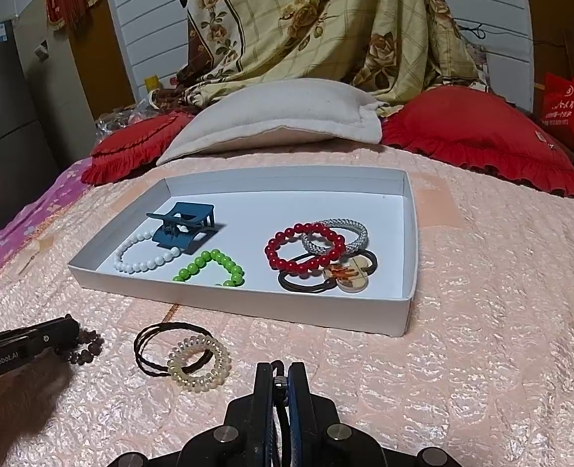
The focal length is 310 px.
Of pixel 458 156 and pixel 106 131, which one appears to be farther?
pixel 106 131

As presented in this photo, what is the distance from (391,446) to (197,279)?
0.205m

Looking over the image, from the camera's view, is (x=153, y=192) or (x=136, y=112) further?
(x=136, y=112)

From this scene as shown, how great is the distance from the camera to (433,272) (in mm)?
228

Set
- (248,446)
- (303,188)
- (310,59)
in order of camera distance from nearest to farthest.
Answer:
(248,446) < (303,188) < (310,59)

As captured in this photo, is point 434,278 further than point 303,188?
No

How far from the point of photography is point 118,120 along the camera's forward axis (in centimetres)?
101.4

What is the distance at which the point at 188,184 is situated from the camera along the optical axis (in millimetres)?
425

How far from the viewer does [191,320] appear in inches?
8.77

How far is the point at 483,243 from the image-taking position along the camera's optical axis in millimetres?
251

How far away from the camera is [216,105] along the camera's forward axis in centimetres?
59.7

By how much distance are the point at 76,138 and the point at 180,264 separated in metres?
1.802

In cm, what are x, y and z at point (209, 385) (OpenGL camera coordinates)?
(-4.8, -9.3, -17.0)

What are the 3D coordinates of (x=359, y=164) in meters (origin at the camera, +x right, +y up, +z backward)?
(0.101, 0.099, -0.418)

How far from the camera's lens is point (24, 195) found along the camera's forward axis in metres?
1.126

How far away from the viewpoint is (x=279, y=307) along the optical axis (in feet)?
0.661

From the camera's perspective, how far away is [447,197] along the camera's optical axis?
0.327 meters

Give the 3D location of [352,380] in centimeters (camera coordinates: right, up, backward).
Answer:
(3.9, -8.4, -16.1)

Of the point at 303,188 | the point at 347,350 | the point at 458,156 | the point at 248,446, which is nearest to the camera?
the point at 248,446

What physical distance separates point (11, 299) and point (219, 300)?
35.5 centimetres

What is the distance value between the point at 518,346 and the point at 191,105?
1098 millimetres

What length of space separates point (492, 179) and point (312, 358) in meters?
0.374

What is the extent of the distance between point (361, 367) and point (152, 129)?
664 millimetres
